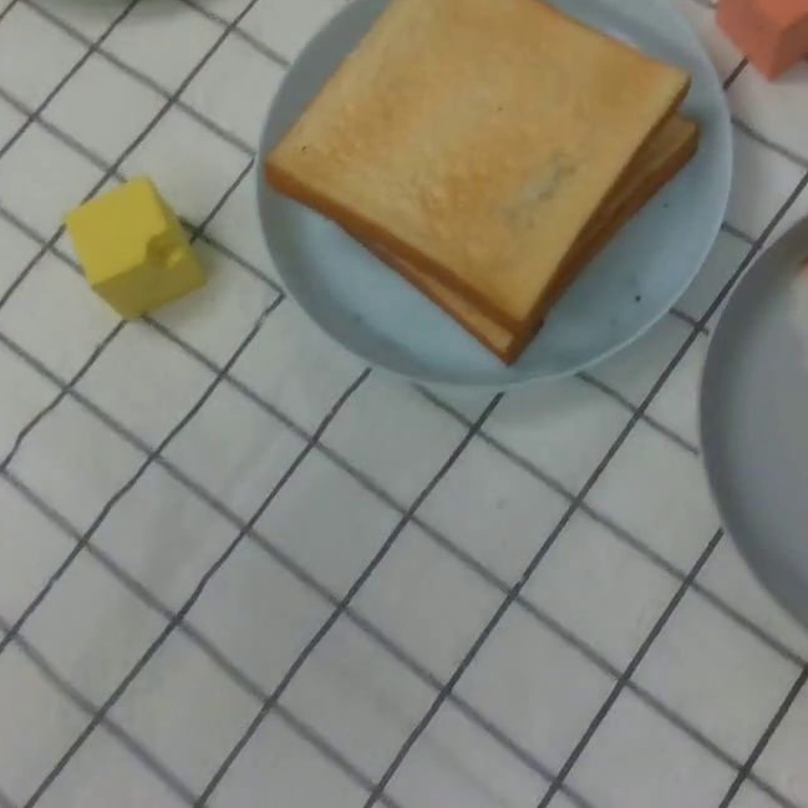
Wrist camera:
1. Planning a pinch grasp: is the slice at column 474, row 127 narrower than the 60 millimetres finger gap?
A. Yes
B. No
B
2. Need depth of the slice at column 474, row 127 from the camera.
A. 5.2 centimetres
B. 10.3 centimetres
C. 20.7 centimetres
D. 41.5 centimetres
D
